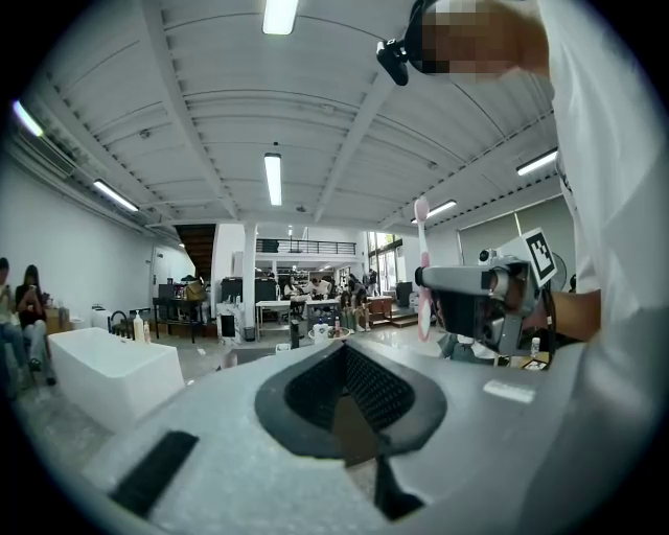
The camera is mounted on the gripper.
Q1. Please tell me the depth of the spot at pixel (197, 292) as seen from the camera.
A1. Looks like 117.3 inches.

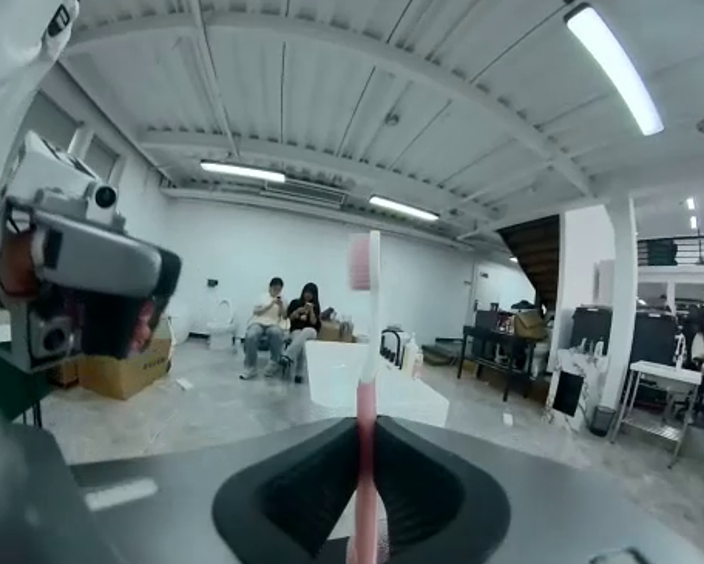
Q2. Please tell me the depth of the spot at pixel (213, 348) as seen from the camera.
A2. Looks like 140.0 inches.

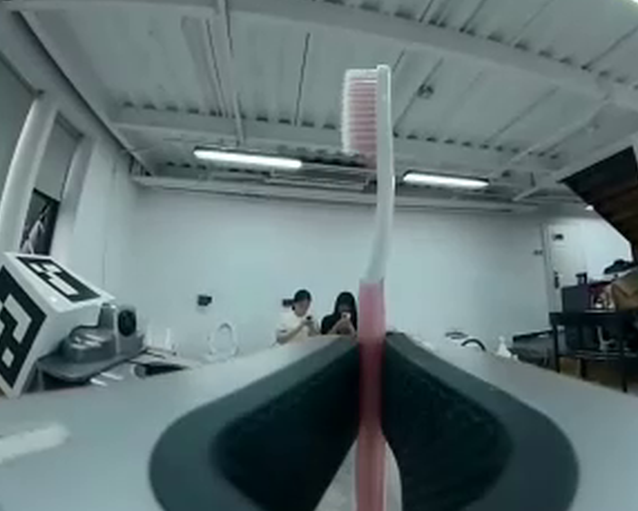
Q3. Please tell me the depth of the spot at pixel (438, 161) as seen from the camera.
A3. Looks like 148.6 inches.

